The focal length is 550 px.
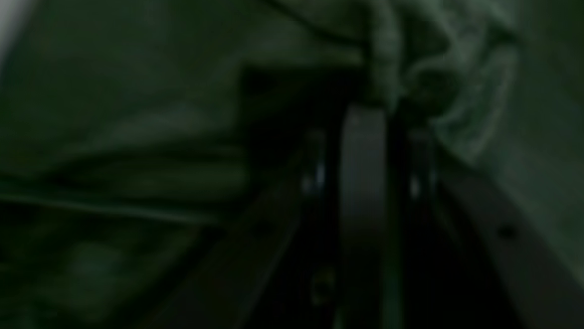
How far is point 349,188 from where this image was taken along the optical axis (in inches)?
3.79

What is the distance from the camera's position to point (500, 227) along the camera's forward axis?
0.077m

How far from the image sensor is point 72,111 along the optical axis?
0.143 meters

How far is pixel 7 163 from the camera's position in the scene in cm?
14.9

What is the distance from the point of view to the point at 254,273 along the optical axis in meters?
0.074

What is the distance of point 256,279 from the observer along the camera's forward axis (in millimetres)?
73

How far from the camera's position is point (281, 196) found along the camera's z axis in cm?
9.1

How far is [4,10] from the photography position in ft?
0.639
